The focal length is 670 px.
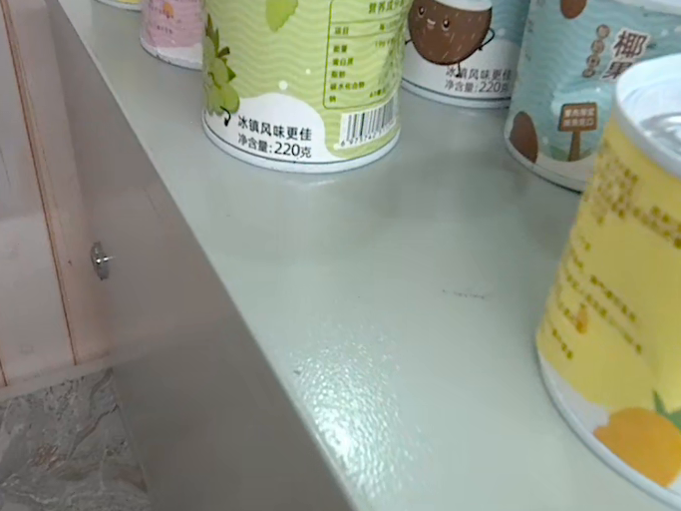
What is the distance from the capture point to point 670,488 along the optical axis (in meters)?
0.136

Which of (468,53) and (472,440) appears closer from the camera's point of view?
(472,440)

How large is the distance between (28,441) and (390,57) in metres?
0.486

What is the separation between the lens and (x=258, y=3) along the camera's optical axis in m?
0.200

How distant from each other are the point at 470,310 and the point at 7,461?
0.496 metres

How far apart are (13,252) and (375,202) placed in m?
0.459

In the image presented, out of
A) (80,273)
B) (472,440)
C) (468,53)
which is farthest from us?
(80,273)

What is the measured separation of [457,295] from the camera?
18.3cm

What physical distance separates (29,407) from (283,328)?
0.504 meters

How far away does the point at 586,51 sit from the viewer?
208 millimetres

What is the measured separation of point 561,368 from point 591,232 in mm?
31

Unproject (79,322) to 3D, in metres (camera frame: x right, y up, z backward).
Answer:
(-0.252, -0.061, -0.634)

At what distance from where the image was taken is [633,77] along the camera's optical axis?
0.464 feet

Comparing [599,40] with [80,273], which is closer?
[599,40]

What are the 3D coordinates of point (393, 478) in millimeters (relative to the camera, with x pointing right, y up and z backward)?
(10, -42, -136)

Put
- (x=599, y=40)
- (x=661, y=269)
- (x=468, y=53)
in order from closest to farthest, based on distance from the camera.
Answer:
(x=661, y=269)
(x=599, y=40)
(x=468, y=53)

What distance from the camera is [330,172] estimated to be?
22.9 cm

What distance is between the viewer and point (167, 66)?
0.946 feet

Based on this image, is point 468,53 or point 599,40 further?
point 468,53

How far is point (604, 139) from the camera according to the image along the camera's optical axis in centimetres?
13.6

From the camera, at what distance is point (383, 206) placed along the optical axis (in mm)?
215

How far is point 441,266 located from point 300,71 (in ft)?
0.236

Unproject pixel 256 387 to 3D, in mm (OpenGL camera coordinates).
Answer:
(-22, -32, -173)
